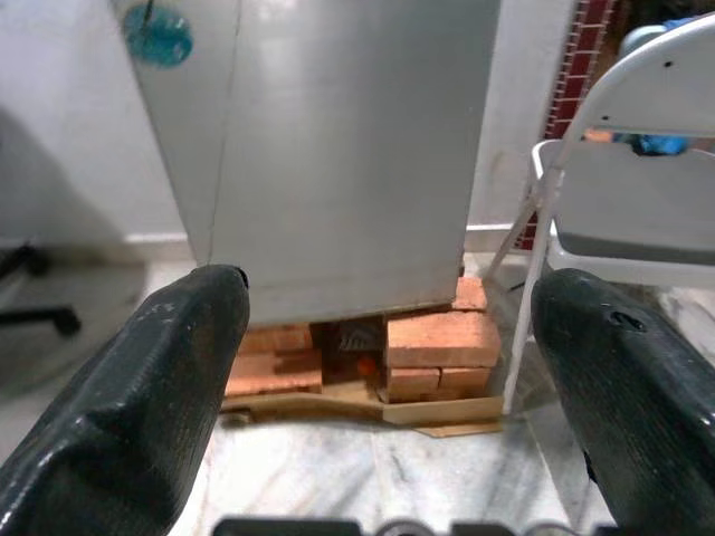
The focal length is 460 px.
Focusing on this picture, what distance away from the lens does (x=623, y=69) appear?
49.9cm

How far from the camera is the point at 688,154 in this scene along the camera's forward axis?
877 mm

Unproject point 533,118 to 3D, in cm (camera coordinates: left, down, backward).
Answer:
(-41.5, -35.7, -108.2)

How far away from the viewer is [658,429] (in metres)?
0.06

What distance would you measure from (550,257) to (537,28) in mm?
546

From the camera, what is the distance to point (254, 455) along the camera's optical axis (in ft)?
2.79

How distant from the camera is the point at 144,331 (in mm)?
69

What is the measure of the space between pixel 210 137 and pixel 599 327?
630mm

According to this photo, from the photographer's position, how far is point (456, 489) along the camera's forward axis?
31.84 inches

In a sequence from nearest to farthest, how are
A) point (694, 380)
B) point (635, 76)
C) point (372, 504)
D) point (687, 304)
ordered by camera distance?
point (694, 380) < point (635, 76) < point (372, 504) < point (687, 304)

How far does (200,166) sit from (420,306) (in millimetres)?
464

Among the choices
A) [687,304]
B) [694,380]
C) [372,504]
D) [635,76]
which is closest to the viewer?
[694,380]

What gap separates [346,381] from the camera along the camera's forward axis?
3.168ft

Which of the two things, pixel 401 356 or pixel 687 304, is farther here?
pixel 687 304

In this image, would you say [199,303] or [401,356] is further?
[401,356]

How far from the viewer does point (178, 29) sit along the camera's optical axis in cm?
52.8

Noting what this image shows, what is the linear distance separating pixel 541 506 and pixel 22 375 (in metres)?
1.06

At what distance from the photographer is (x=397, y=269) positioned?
81.8cm

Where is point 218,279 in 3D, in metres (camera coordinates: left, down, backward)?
(0.027, 0.002, -0.087)

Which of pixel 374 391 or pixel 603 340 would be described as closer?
pixel 603 340

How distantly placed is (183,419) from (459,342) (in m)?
0.81

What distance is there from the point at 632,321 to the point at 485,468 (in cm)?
86.6

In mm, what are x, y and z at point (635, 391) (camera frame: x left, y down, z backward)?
(-41, 18, -67)
